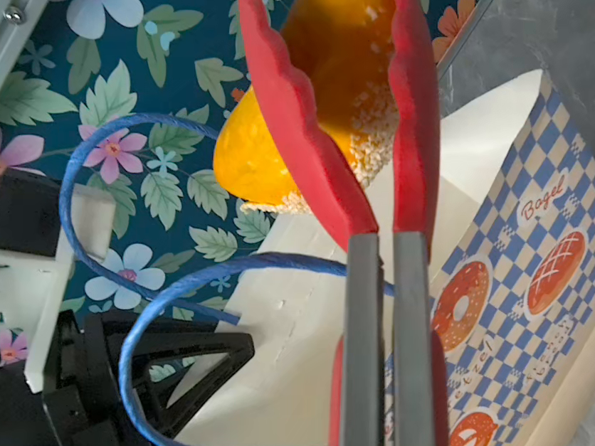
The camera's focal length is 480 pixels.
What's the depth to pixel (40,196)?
9.5 inches
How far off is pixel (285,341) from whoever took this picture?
12.8 inches
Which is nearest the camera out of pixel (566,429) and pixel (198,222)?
Pixel (566,429)
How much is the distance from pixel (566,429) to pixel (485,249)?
9.1 inches
